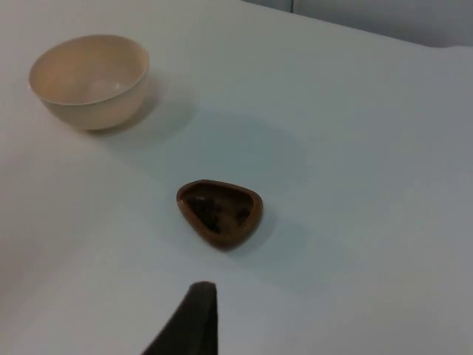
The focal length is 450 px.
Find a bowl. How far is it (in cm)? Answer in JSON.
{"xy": [89, 79], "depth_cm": 61.7}
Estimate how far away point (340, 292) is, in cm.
42.1
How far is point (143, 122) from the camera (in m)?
0.59
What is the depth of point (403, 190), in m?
0.50
